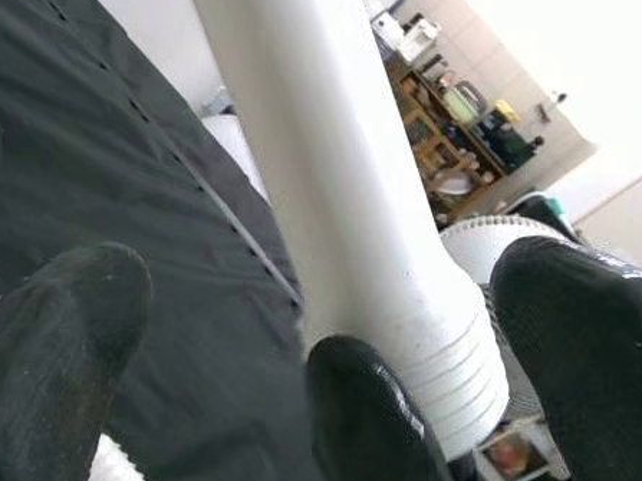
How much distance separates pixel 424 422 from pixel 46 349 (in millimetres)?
69

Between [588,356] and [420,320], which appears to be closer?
[588,356]

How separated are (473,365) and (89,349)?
0.075m

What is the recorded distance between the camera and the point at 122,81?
31.06 inches

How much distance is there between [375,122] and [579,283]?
4.4 cm

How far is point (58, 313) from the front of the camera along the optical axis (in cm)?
7.0

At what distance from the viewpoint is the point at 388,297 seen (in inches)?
4.39

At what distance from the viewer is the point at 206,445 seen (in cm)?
41.3

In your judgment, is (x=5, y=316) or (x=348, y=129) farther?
(x=348, y=129)

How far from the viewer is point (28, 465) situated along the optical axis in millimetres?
58

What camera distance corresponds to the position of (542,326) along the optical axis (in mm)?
92

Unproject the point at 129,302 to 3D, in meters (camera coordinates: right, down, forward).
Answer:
(-0.031, 0.010, 0.091)

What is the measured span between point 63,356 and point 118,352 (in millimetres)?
18

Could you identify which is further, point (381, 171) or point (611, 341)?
point (381, 171)

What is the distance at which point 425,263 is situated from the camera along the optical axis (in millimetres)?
113

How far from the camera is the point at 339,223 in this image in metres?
0.108

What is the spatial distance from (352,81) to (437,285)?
0.137 feet

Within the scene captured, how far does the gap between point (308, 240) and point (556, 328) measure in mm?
46

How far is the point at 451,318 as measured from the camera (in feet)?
0.378

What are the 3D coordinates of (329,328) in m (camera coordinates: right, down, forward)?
(0.002, 0.017, 0.117)

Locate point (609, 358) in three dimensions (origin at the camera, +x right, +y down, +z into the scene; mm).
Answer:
(36, 15, 76)
